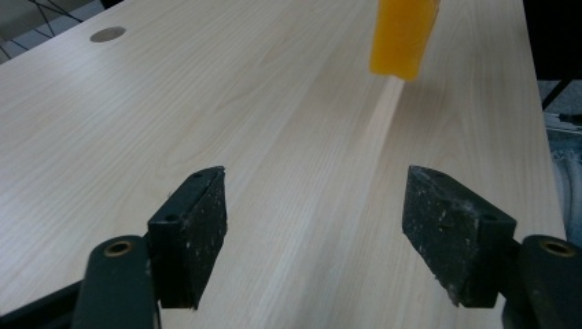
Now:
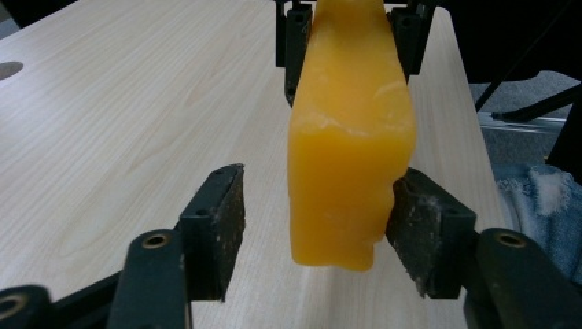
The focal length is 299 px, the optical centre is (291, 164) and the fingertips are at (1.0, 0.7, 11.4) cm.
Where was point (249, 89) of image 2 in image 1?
[317, 54]
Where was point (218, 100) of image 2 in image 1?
[290, 61]
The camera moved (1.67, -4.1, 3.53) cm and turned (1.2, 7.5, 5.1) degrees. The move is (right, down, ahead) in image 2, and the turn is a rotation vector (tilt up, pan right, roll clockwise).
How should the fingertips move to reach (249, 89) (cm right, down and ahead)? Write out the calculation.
Same point in image 1: (317, 54)
Lens distortion: small
With the camera's turn undone = (317, 54) rotated by (-1.2, -7.5, -5.1) degrees = (268, 61)
Shift in y = 61 - 89 = -28 px
Pixels from centre = 61 - 164 = -103 px
Depth = (focal length * move down - pixels from centre * move ahead) / shift = (299 * (-4.1) - (-103) * 3.53) / (-28) = (-1225.9 - (-363.59)) / (-28) = -862.31 / (-28) = 30.8 cm
Right of the camera = (x - centre x) * depth / focal length = (249 - 291) * 30.8 / 299 = -4.3 cm
Down from the camera = (y - centre y) * depth / focal length = (89 - 164) * 30.8 / 299 = -7.7 cm
From the fingertips = (right, down, depth) - fingertips = (-4.3, -7.7, 30.8) - (1.0, 0.7, 11.4) = (-5.3, -8.4, 19.4) cm
Would the fingertips close on that exact spot? no
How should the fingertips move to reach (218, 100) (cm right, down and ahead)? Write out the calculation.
Same point in image 1: (290, 61)
Lens distortion: small
With the camera's turn undone = (290, 61) rotated by (-1.2, -7.5, -5.1) degrees = (242, 69)
Shift in y = 69 - 100 = -31 px
Pixels from centre = 69 - 164 = -95 px
Depth = (focal length * move down - pixels from centre * move ahead) / shift = (299 * (-4.1) - (-95) * 3.53) / (-31) = (-1225.9 - (-335.35)) / (-31) = -890.55 / (-31) = 28.7 cm
Right of the camera = (x - centre x) * depth / focal length = (218 - 291) * 28.7 / 299 = -7.0 cm
Down from the camera = (y - centre y) * depth / focal length = (100 - 164) * 28.7 / 299 = -6.1 cm
From the fingertips = (right, down, depth) - fingertips = (-7.0, -6.1, 28.7) - (1.0, 0.7, 11.4) = (-8.0, -6.8, 17.3) cm
Would the fingertips close on that exact spot? no
